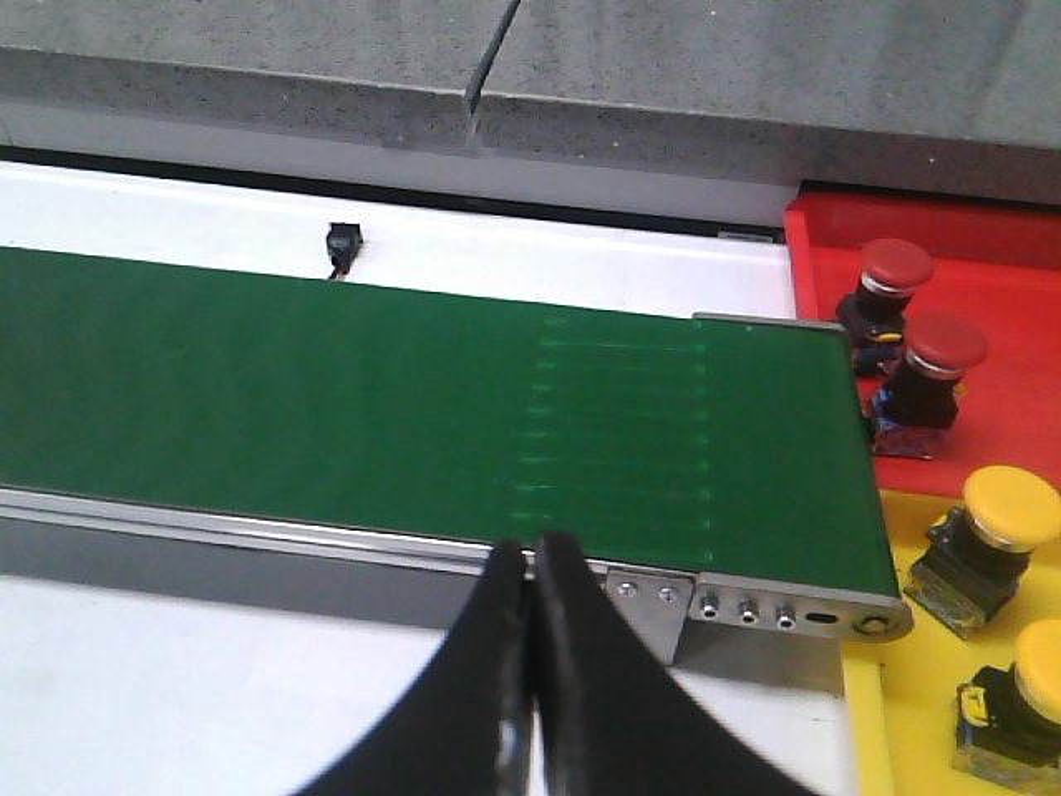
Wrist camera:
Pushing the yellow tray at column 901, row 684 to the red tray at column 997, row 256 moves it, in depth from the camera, farther
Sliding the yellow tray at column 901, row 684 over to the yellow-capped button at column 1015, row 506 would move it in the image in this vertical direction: up.
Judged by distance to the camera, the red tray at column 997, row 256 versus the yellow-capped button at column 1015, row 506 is farther.
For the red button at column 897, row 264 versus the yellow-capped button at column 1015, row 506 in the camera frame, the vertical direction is up.
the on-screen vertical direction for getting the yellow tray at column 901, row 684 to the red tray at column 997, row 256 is up
